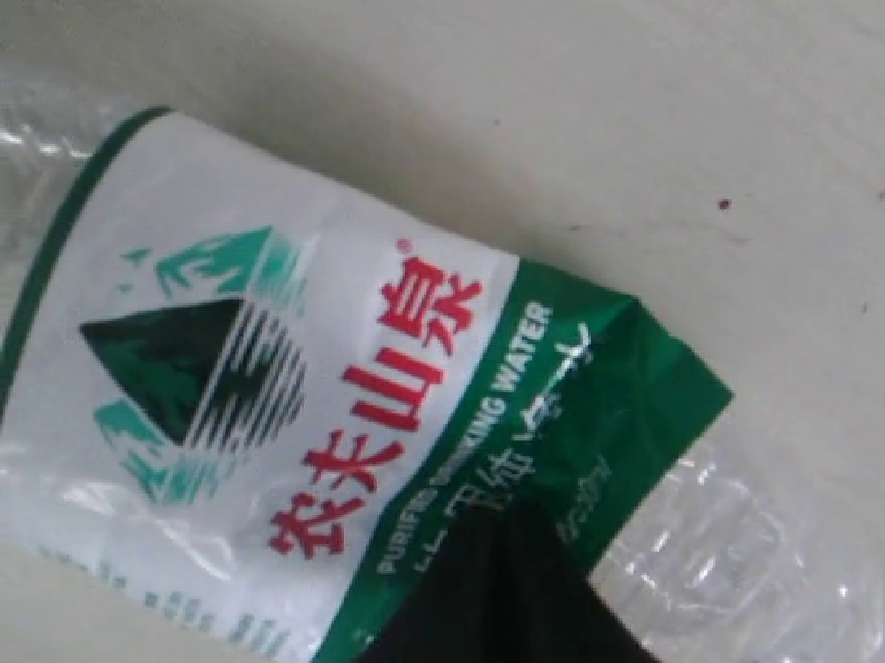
<question>lateral delta fingertips to the bottle at pixel (750, 597)</question>
<answer>4.4 cm to the right.</answer>
<question>Depth of the bottle at pixel (750, 597) from the viewer?</question>
<answer>14.2 cm.</answer>
